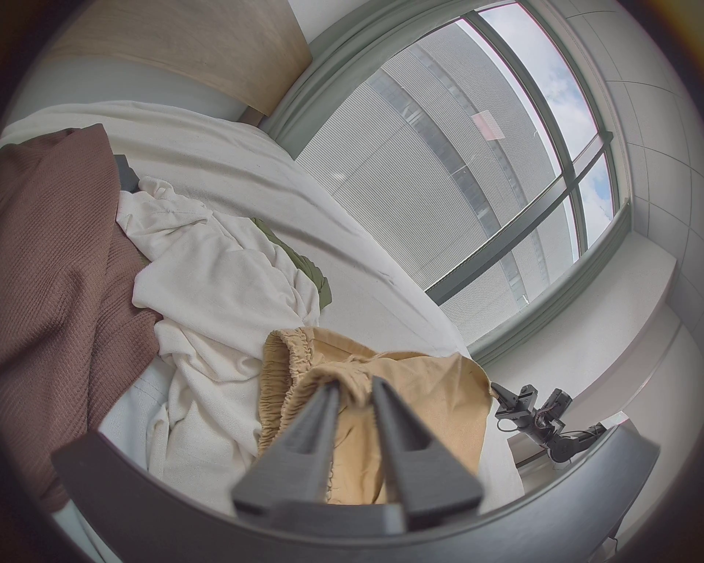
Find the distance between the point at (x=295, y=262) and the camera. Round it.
Around 25 cm

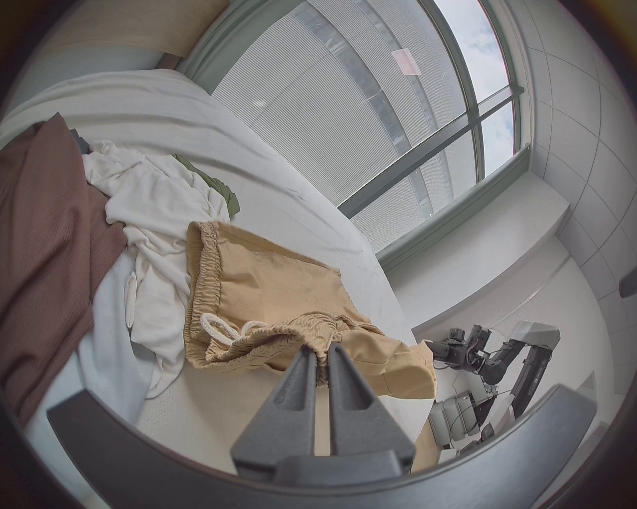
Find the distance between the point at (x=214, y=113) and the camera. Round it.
Around 52 cm

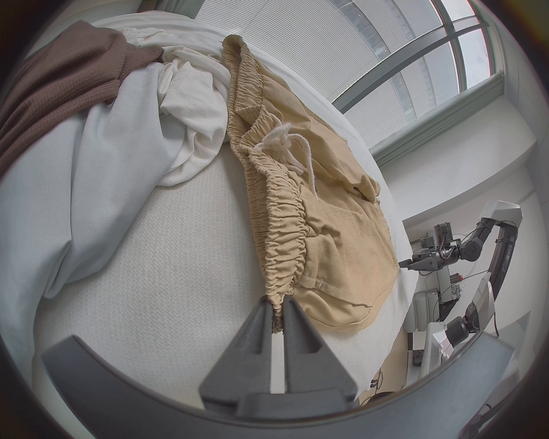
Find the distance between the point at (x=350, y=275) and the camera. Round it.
Around 17 cm

